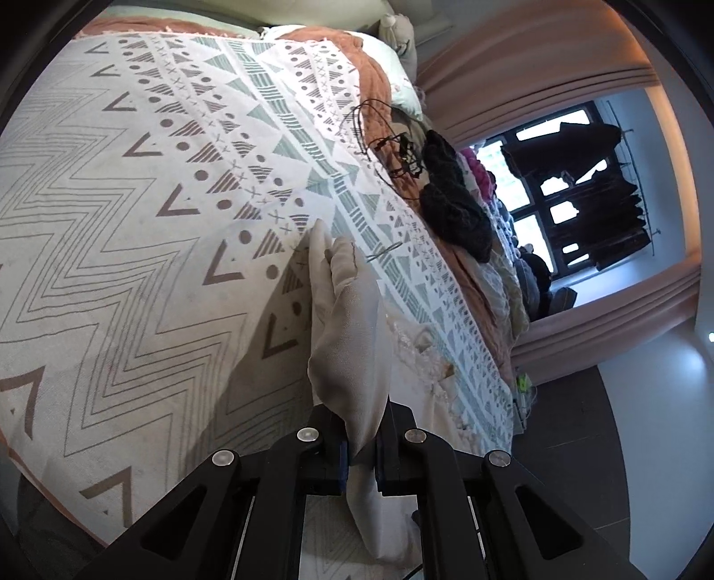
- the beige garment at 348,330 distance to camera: 10.1 cm
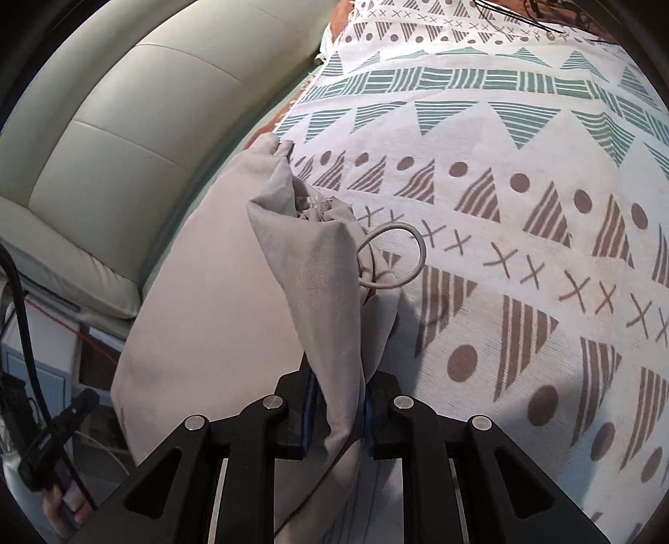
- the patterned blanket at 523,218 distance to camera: 11.4 cm
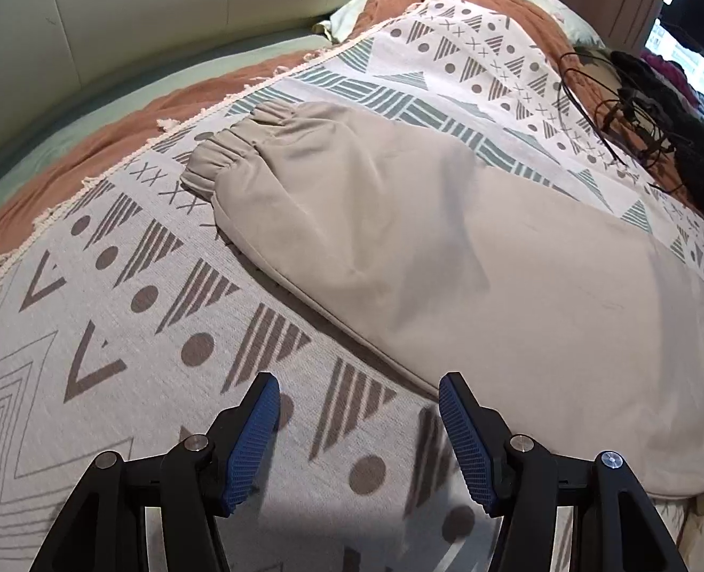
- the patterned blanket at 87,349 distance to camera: 12.3 cm
